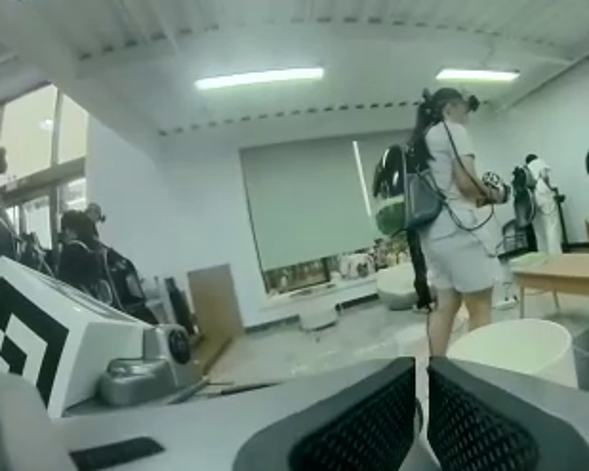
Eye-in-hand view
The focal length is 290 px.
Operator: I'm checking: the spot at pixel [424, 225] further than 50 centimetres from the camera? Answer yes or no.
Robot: Yes.
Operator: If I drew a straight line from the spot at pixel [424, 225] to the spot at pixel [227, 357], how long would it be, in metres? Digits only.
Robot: 2.900
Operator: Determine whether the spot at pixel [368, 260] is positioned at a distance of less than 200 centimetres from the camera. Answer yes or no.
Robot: No.
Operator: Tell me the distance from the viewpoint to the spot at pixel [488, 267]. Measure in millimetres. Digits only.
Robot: 992
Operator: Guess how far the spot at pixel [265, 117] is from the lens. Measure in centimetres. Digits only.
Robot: 427.2
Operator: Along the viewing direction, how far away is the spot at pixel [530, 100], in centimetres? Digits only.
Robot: 311.0
